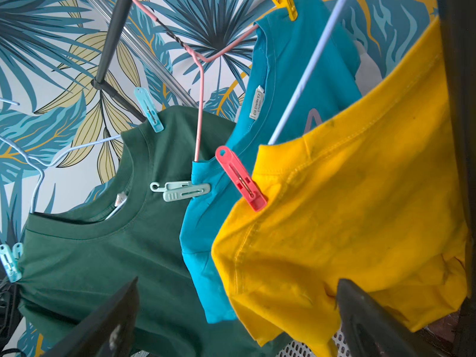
Tell me the horizontal and vertical moves to align the end effector with the cloth located at (286, 41). Use centimeters.
=> It needs 6 cm to the right and 12 cm up.
Which sits nearest the claw tips: the teal clothespin located at (8, 262) or the red-pink clothespin located at (254, 201)?
=> That's the red-pink clothespin.
How far away does the cloth located at (286, 41) sit from the point where this was shot in centimeters?
=> About 26 cm.
